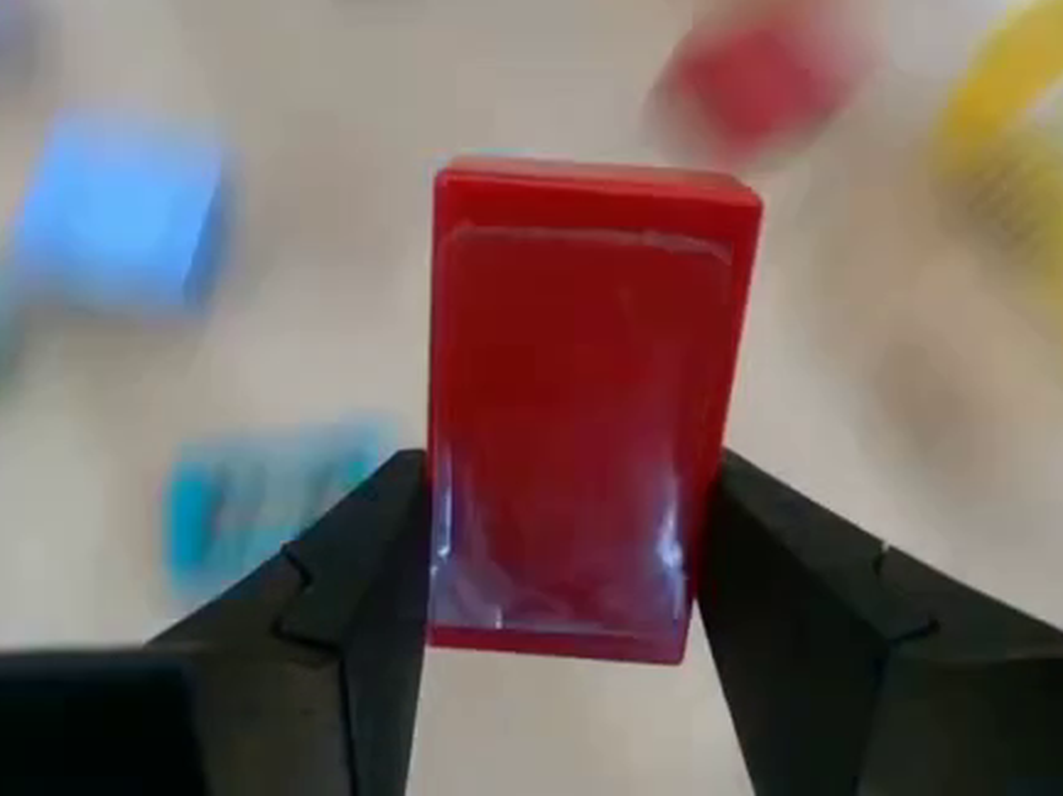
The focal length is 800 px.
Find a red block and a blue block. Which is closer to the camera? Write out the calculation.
Red block: at (590, 269), depth ≈ 8.4 cm
Blue block: at (121, 229), depth ≈ 24.1 cm
Depths: 8.4 < 24.1
Closer to the camera: red block
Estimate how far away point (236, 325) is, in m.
0.264
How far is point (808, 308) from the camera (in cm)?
28.9
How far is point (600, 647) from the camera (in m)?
0.097
